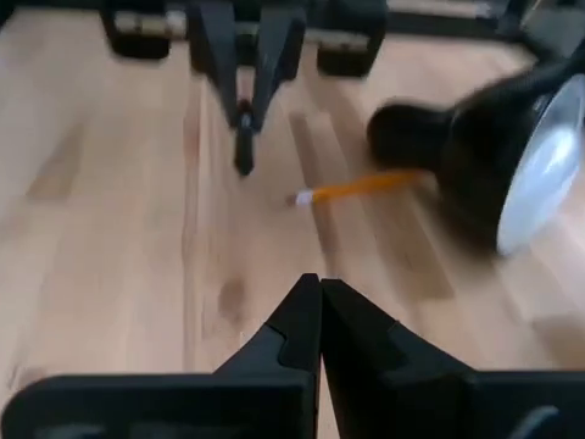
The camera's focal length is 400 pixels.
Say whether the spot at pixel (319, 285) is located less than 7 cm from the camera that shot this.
No.
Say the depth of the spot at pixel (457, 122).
About 29.5 cm.
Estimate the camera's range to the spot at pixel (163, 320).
About 23.3 cm.
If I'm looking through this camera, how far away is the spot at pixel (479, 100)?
About 29.2 cm.
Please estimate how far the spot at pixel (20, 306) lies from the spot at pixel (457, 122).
About 31.4 cm.
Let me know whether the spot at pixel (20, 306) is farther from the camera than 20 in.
No.
